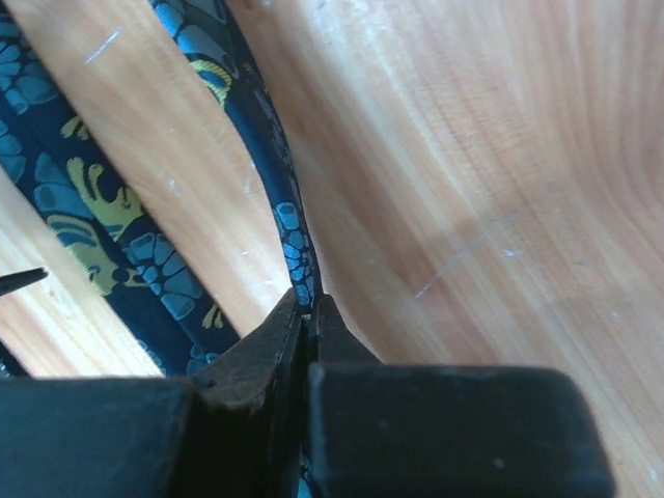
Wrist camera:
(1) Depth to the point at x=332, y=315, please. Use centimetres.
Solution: Maybe 11.6 centimetres.
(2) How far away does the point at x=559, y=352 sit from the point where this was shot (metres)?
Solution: About 0.144 metres from the camera.
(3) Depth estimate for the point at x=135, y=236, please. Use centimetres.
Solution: 17.7 centimetres from the camera.
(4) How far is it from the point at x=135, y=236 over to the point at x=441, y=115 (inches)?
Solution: Roughly 4.9 inches.
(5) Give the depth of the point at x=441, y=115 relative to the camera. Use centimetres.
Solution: I'd say 12.7 centimetres.
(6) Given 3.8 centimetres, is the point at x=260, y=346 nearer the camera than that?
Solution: no
